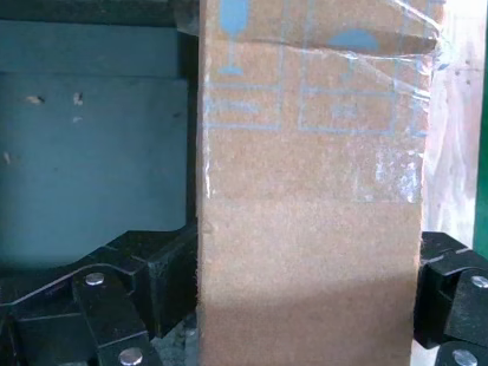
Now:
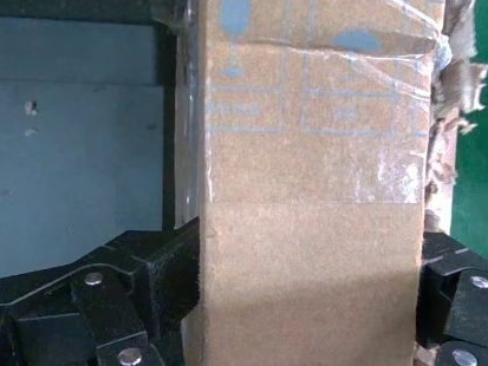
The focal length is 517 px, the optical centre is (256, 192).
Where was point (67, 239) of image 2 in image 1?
[106, 209]
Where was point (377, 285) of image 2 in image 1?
moved
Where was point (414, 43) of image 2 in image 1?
moved
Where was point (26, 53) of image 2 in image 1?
[75, 53]
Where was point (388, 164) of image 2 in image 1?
moved
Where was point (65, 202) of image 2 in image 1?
[105, 178]
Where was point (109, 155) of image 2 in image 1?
[142, 138]
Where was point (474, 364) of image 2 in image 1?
on the gripper
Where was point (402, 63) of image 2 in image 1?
moved
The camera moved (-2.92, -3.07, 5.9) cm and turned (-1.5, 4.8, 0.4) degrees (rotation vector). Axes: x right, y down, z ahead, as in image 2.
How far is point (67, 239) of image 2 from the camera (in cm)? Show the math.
In image 1: (106, 209)
Lens distortion: small
With the camera's turn undone = (106, 209) rotated by (1.5, -4.8, -0.4) degrees = (58, 197)
Shift in y = 197 - 239 = -42 px
Pixels from centre = 197 - 192 = 5 px
Depth = (focal length · move down - pixels from centre · move ahead) / shift = (517 · (-3.07) - 5 · 5.9) / (-42) = (-1587.19 - 29.5) / (-42) = -1616.69 / (-42) = 38.5 cm
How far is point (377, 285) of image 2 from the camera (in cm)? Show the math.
In image 1: it moved, so can't triangulate
Estimated depth ≈ 12.4 cm
